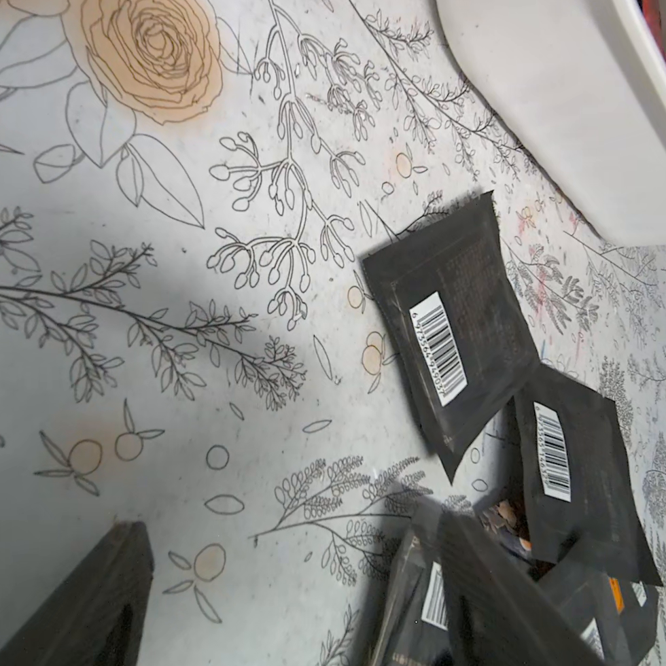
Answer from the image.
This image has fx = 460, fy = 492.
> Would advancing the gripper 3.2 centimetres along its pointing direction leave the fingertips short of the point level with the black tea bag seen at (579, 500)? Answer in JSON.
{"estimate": true}
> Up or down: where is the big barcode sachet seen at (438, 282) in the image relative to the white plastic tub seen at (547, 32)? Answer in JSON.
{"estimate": "down"}
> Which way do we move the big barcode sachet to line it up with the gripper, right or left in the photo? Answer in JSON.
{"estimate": "left"}
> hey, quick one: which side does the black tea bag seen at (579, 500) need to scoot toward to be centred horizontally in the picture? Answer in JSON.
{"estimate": "left"}
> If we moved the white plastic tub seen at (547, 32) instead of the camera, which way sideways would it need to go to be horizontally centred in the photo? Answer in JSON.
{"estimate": "left"}
